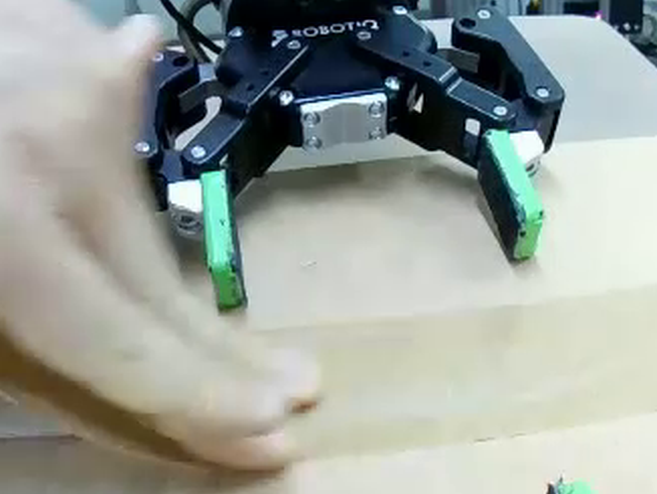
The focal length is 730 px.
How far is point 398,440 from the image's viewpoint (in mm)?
167

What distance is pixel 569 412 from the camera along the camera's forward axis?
16.8 cm

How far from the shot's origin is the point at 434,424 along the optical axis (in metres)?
0.169

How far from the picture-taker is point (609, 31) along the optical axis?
675mm

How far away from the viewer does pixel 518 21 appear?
70.1 cm

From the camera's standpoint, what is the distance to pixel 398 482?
15.6cm

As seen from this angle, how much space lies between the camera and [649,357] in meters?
0.179

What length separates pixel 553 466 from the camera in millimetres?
156

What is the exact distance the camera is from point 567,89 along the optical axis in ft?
1.851
